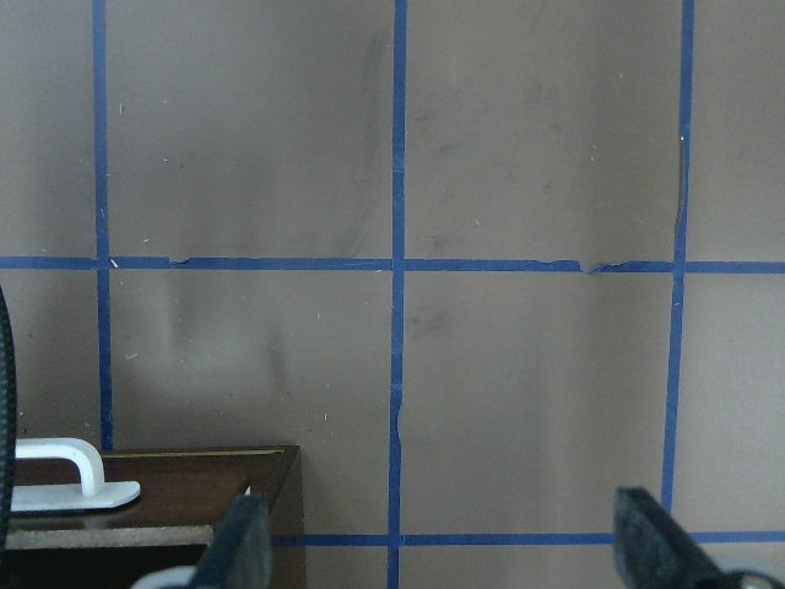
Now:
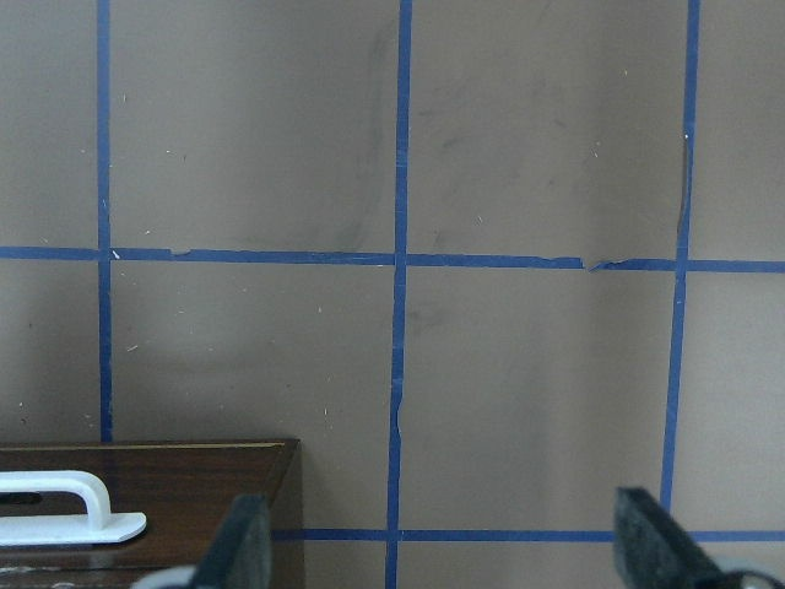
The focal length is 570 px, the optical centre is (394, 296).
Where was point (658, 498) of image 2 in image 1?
[658, 499]
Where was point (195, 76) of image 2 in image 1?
[191, 84]
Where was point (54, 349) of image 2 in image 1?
[54, 358]
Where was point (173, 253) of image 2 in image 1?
[172, 261]
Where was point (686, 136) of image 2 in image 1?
[682, 138]
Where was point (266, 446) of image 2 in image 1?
[267, 452]
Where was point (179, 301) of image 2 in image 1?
[178, 309]
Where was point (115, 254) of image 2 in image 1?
[114, 263]
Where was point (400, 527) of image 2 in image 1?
[401, 531]
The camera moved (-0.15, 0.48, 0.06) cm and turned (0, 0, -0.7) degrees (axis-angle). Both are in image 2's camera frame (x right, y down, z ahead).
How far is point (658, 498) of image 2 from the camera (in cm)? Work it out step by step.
In image 1: (658, 499)
Lens distortion: small
Corrected for the turn = (658, 499) rotated by (0, 0, 0.7) degrees = (656, 502)
Disparity in y = 502 - 498 = 4 px, too small to triangulate
Estimated depth ~ 49.8 cm
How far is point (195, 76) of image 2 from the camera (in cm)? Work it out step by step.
In image 1: (191, 84)
Lens distortion: small
Corrected for the turn = (191, 84) rotated by (0, 0, 0.7) degrees = (194, 82)
Disparity in y = 82 - 76 = 6 px, too small to triangulate
Estimated depth ~ 45.9 cm
